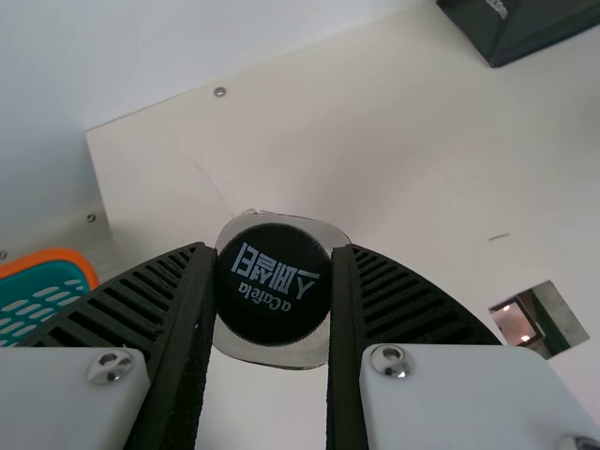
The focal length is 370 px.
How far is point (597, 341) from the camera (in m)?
0.331
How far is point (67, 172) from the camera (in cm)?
47.8
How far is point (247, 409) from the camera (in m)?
0.326
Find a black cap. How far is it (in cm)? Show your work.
Pixel: (274, 269)
Edges: (272, 223), (272, 345)
Size in the image = 345 - 223 = 122 px
Actual size ≈ 3.8 cm
Distance = focal length · actual size / size in the image = 370 · 3.8 / 122 = 11.5 cm
